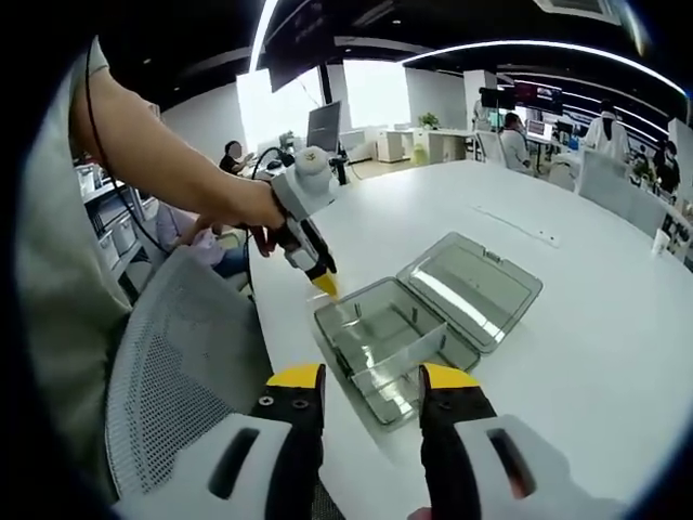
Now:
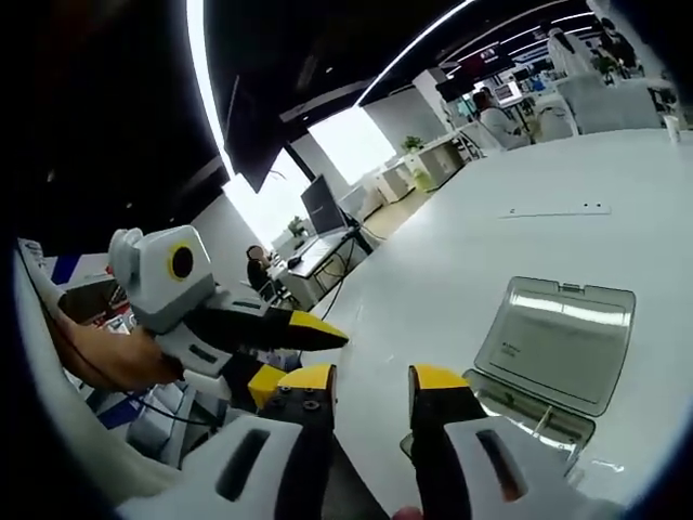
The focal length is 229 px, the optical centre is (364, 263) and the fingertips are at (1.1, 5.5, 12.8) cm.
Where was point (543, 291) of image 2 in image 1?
[470, 251]
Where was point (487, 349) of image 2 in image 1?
[410, 270]
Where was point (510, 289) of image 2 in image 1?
[445, 239]
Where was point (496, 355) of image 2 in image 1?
[415, 277]
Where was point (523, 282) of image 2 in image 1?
[459, 238]
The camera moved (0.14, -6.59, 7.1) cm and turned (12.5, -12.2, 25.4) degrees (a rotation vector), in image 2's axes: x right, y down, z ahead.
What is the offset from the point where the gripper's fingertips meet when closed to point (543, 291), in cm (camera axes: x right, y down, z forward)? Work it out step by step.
In image 1: (470, 251)
Lens distortion: too large to triangulate
Depth ≈ 19.5 cm
Right of the camera ≈ 19.9 cm
Down from the camera ≈ 3.2 cm
From the fingertips = (right, down, depth) - fingertips = (19.9, 3.2, 19.5) - (1.1, 5.5, 12.8) = (18.8, -2.3, 6.7) cm
Between the fingers? no
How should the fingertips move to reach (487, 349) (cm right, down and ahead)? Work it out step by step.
In image 1: (410, 270)
Lens distortion: too large to triangulate
Depth ≈ 21.6 cm
Right of the camera ≈ 13.9 cm
Down from the camera ≈ 9.7 cm
From the fingertips = (right, down, depth) - fingertips = (13.9, 9.7, 21.6) - (1.1, 5.5, 12.8) = (12.8, 4.2, 8.8) cm
Between the fingers? no
